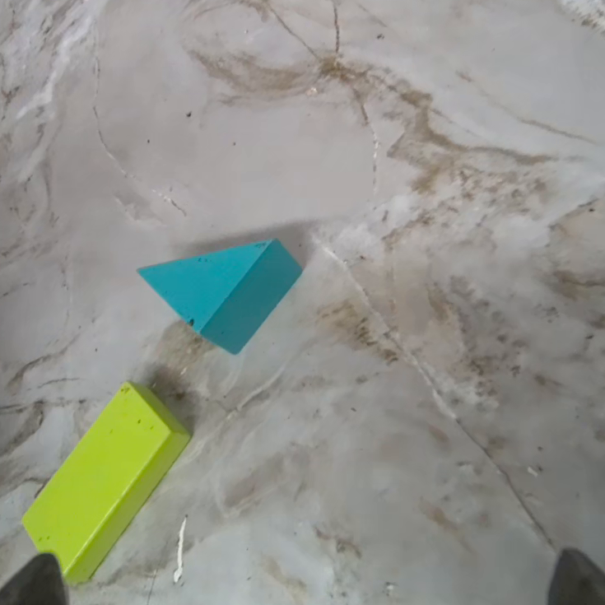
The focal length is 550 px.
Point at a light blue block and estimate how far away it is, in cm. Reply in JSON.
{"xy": [224, 289], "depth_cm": 19.2}
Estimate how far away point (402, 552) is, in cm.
16.8
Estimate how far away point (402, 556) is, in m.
0.17
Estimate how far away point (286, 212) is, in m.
0.23
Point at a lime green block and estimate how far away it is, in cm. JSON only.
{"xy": [114, 467], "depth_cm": 19.6}
